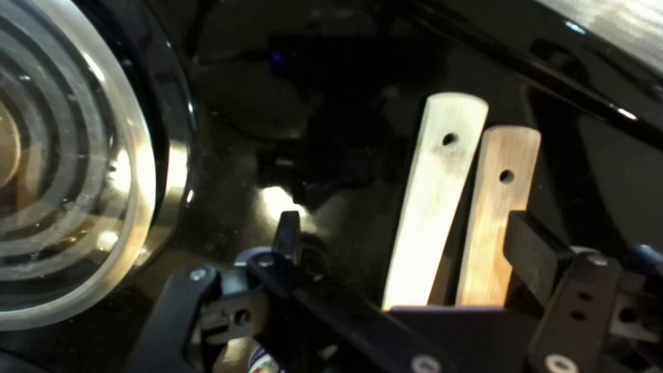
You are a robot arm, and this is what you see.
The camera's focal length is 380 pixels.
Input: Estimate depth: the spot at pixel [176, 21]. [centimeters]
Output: 15.9
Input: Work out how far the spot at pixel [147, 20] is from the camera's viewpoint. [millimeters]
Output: 156
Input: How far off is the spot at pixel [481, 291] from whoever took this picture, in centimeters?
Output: 19.2
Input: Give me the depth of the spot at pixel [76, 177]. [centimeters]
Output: 16.5
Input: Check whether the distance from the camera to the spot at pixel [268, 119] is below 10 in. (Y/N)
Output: Y.
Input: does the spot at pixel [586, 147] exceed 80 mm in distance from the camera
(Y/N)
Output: Y.
